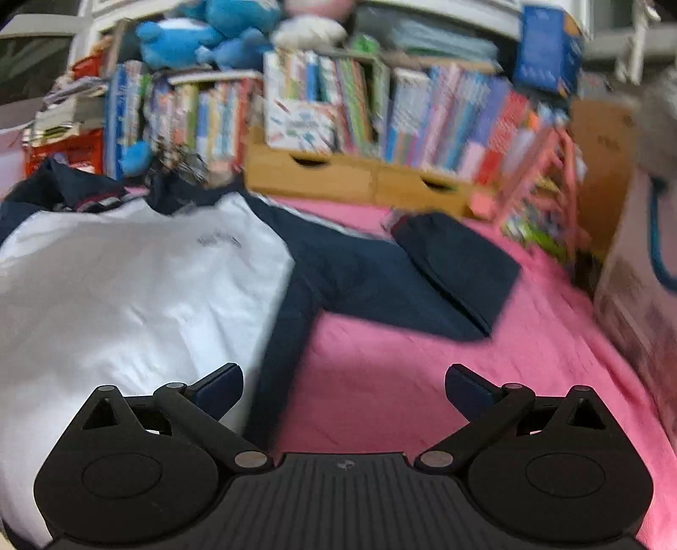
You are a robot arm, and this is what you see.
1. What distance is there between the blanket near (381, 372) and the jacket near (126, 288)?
They're about 21.6 cm apart.
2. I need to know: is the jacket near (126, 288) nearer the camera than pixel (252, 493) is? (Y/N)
N.
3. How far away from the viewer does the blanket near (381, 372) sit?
Depth: 21.2 cm.
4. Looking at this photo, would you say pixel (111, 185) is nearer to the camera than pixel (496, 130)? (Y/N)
Y.
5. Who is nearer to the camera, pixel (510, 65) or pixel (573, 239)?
It looks like pixel (573, 239) is nearer.
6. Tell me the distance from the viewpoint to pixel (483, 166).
About 55.0 cm.
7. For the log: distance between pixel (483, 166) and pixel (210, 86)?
Roughly 57.5 cm.
